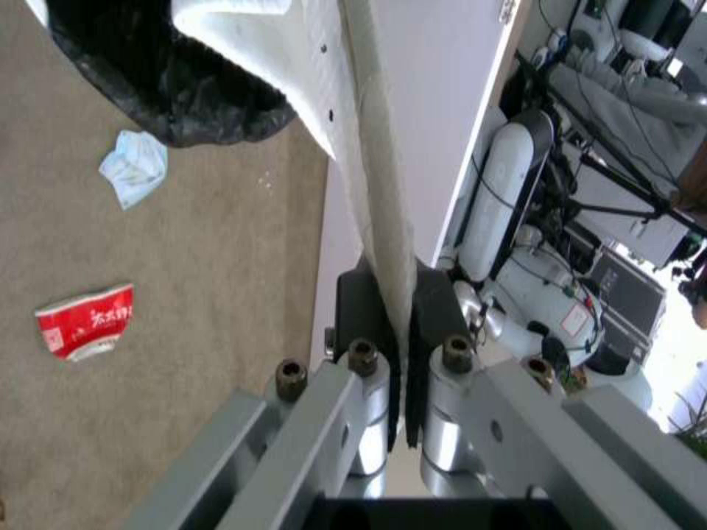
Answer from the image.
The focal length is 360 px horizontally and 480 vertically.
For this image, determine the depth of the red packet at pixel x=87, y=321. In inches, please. I'd say 29.1 in.
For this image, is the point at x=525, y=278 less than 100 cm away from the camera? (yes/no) No
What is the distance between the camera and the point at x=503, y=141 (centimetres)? 128.1 cm, roughly.
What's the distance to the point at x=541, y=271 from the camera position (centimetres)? 139.0 cm or so.
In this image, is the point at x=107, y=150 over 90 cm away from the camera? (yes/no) No
